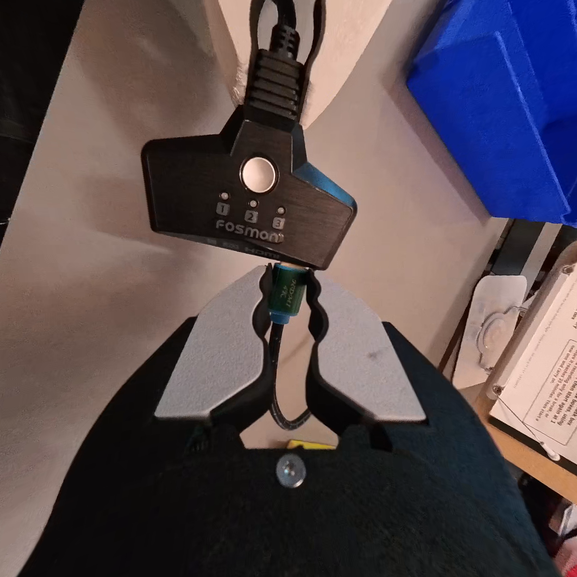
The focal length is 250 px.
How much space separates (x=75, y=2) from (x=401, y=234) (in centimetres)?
37.3

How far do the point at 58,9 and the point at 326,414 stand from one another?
0.315 metres

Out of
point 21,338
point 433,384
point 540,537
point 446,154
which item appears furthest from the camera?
point 540,537

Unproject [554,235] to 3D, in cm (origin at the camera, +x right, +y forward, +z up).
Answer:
(54.0, 51.5, 10.8)

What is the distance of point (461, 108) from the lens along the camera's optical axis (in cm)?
28.4

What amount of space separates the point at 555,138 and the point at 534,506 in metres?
1.849

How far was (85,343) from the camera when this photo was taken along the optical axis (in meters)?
0.229

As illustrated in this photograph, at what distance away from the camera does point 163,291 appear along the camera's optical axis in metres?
0.246

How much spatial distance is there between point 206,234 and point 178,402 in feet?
0.256

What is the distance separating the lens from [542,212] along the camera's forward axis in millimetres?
344

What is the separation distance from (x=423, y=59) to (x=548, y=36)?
236 millimetres

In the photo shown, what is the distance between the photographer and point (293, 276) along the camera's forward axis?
133 mm

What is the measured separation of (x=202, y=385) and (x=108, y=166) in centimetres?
22.3

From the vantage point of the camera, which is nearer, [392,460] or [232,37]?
[392,460]

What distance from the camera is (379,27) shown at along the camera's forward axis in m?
0.273

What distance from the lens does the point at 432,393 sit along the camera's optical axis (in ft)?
0.225

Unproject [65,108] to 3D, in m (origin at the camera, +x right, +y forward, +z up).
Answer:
(-0.164, 0.191, 0.132)

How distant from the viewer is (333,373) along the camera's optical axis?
0.242 feet

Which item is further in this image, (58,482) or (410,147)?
(410,147)

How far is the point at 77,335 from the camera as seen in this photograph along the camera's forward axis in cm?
22.5

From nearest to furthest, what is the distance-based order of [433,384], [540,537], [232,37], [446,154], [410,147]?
[433,384]
[232,37]
[410,147]
[446,154]
[540,537]

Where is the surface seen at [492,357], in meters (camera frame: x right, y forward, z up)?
(0.411, 0.509, -0.140)

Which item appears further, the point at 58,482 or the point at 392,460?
the point at 58,482
